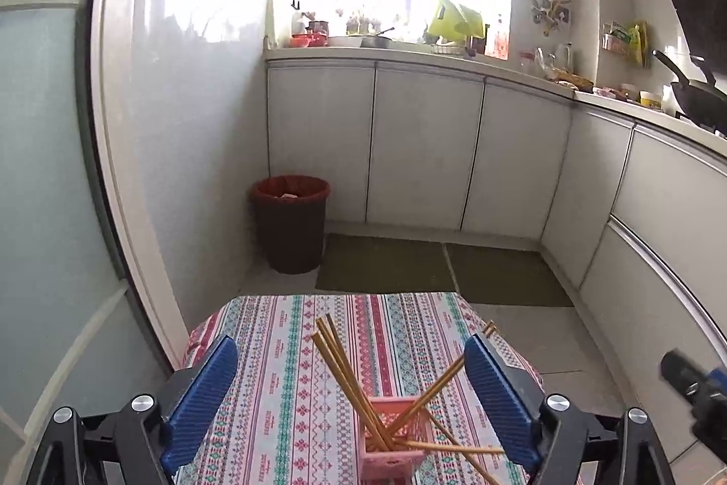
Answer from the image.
Edge to edge, how wide is the bin? -> 239 mm
Estimate the distance from the camera to the bin. -> 982 mm
What's the biggest dimension of the bin? -> 368 mm
Checking: how far is the chopstick located at 399,421 from the pink perforated plastic basket located at 402,462? -> 52 mm
Depth of the chopstick located at 399,421 from the viewer? -> 328 mm
Guess how far the pink perforated plastic basket is from the lens. -> 290 mm
